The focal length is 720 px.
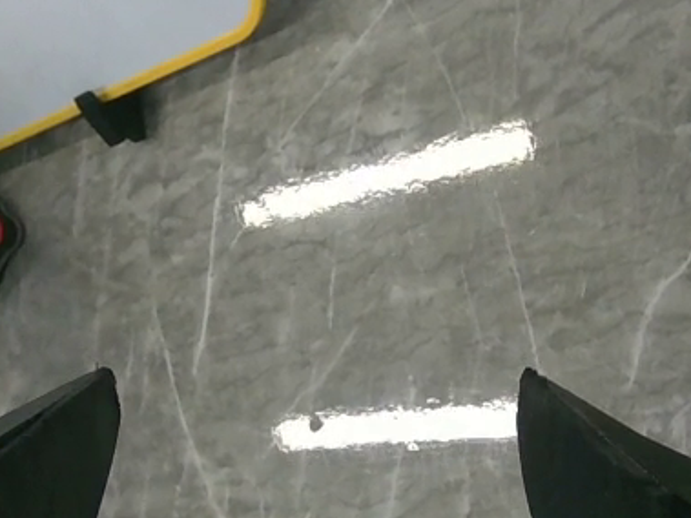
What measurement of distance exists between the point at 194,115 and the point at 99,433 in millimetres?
275

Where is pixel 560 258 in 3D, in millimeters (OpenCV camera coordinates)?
(89, 0, 297)

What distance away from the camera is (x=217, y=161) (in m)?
0.380

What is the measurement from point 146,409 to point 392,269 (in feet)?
0.598

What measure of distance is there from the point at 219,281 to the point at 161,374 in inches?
2.81

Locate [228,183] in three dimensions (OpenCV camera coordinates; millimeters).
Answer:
(-61, -39, 377)

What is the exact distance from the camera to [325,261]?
351 millimetres

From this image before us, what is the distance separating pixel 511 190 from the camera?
305mm

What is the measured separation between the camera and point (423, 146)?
323 millimetres

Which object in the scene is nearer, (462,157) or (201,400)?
(462,157)

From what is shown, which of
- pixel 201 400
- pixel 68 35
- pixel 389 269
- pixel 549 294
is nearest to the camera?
pixel 549 294

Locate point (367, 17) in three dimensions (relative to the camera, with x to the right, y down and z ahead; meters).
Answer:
(0.010, -0.110, 0.333)

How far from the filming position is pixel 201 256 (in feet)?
1.276

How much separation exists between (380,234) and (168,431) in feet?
0.584

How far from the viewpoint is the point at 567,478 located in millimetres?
111

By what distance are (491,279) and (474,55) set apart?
0.314 feet

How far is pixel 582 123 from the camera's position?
290mm

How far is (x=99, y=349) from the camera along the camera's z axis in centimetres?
43.3

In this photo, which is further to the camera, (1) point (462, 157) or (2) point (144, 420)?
(2) point (144, 420)

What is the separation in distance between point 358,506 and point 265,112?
0.202 metres

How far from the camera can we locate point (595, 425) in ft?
0.355

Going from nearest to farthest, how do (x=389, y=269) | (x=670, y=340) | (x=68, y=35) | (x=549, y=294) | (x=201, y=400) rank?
(x=670, y=340)
(x=549, y=294)
(x=389, y=269)
(x=68, y=35)
(x=201, y=400)
